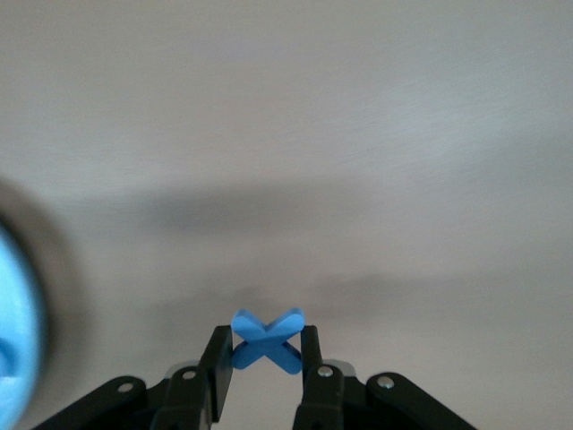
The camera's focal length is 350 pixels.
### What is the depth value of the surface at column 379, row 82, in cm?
19.9 centimeters

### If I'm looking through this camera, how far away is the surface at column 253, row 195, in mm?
213 millimeters

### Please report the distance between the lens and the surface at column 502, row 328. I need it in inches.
8.2 inches

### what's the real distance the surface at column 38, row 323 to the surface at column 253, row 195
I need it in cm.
16.8 centimeters

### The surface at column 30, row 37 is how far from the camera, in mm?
214 millimeters

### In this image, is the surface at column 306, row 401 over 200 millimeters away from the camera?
no

